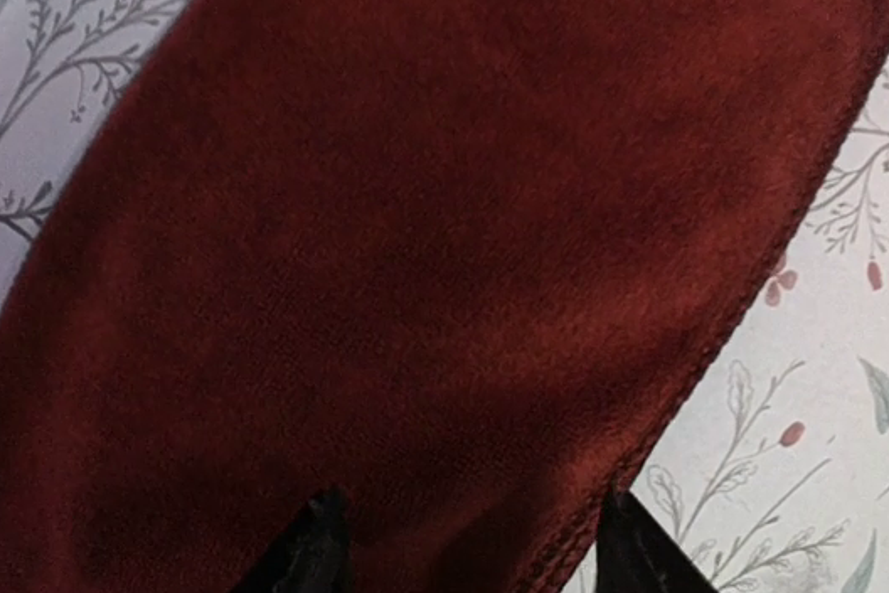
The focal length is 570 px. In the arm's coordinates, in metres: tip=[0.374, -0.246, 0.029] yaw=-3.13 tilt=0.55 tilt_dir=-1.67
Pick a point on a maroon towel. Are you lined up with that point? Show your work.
Maroon towel: at (433, 206)
Going straight down, the gripper lands at: (469, 492)
Offset right in the picture ≈ -0.007 m
Offset up in the picture ≈ 0.058 m
Picture right, in the arm's axes = (cos(yaw), sin(yaw)) = (cos(-3.13), sin(-3.13)) = (-1.000, -0.012)
Picture up, in the arm's axes = (-sin(yaw), cos(yaw)) = (0.012, -1.000)
Move = offset right × picture right + offset up × picture up = -0.007 × (-1.000, -0.012) + 0.058 × (0.012, -1.000) = (0.008, -0.058) m
New position = tip + move = (0.374, -0.246) + (0.008, -0.058) = (0.382, -0.304) m
Length of the move = √(0.008² + (-0.058)²) = 0.059 m
Lined up (within 0.02 m)? 0.059 ≥ 0.02, so no
